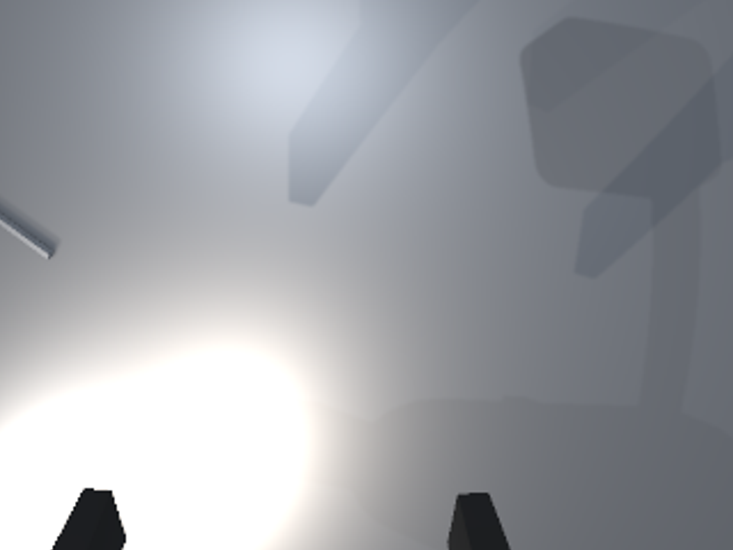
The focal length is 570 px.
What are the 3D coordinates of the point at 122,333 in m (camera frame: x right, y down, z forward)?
(-0.091, 0.021, 0.198)

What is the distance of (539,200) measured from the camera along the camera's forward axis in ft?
0.545

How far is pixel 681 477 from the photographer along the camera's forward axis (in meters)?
0.192

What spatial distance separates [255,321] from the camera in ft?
0.624

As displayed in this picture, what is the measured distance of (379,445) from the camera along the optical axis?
201 mm

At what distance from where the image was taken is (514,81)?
0.510 feet

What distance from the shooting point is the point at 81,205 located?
0.600 ft

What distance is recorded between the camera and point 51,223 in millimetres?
186

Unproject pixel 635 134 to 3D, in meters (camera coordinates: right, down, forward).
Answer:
(0.082, -0.043, 0.156)

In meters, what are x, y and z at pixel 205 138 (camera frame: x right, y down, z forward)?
(-0.050, -0.044, 0.171)

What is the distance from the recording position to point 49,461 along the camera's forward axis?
228 mm

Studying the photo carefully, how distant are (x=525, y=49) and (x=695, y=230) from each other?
78 mm

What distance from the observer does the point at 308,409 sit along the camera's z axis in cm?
19.9
